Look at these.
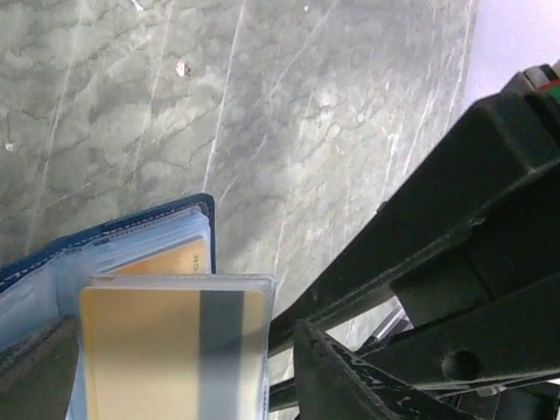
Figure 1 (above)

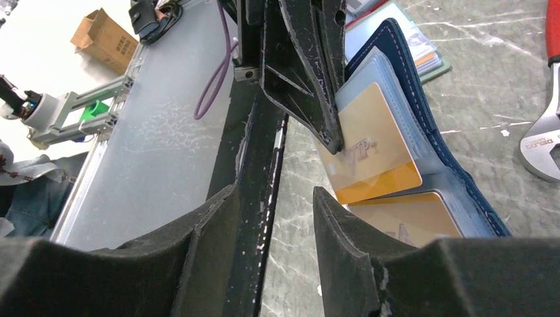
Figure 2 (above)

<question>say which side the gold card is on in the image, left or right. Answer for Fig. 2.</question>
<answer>Right.</answer>
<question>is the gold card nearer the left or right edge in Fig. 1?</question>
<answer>Left.</answer>
